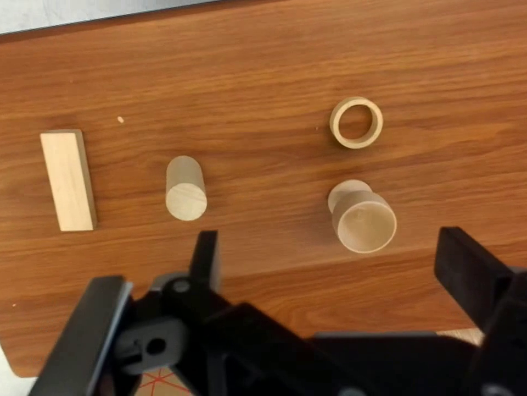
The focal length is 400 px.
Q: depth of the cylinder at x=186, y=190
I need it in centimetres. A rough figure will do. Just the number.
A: 31
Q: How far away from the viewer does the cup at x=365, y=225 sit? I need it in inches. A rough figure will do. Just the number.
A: 13
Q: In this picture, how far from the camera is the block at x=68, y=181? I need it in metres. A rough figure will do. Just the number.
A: 0.35
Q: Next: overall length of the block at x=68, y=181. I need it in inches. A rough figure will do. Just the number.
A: 4
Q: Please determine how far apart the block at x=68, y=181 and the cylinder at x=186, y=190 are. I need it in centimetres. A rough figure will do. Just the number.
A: 12
